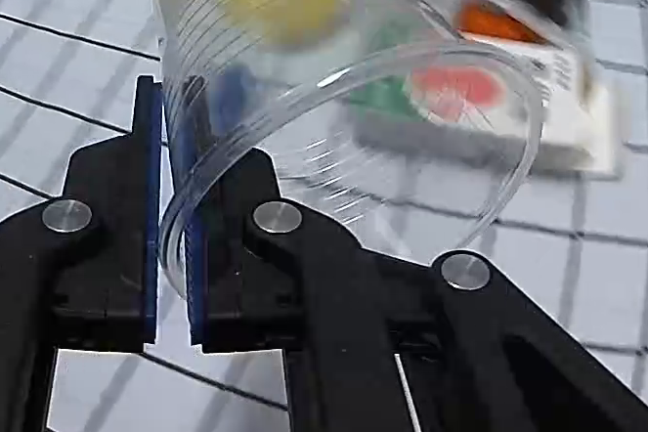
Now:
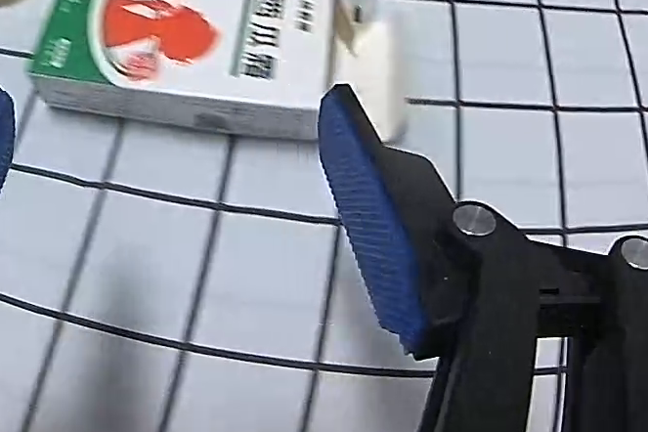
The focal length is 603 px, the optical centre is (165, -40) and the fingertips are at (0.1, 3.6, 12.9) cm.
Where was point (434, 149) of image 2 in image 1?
[639, 183]
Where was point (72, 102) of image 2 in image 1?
[382, 135]
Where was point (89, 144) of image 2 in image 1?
[385, 169]
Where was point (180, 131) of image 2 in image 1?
[466, 162]
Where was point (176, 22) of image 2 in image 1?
[474, 76]
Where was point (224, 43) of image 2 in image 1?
[508, 94]
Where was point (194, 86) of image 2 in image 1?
[487, 127]
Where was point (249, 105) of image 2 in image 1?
[529, 141]
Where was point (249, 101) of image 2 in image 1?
[530, 138]
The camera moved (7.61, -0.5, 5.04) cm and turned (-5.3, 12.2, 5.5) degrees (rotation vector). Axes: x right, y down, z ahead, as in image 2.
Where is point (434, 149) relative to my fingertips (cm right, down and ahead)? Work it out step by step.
In image 1: (639, 183)
Lens distortion: too large to triangulate
Depth ≈ 18.0 cm
Right of the camera ≈ 9.0 cm
Down from the camera ≈ 6.3 cm
From the fingertips = (right, down, depth) - fingertips = (9.0, 6.3, 18.0) - (0.1, 3.6, 12.9) = (8.9, 2.7, 5.1) cm
Between the fingers? no
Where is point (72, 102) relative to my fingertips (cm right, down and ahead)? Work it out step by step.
In image 1: (382, 135)
Lens distortion: too large to triangulate
Depth ≈ 20.5 cm
Right of the camera ≈ -3.2 cm
Down from the camera ≈ 5.0 cm
From the fingertips = (right, down, depth) - fingertips = (-3.2, 5.0, 20.5) - (0.1, 3.6, 12.9) = (-3.3, 1.4, 7.6) cm
Between the fingers? no
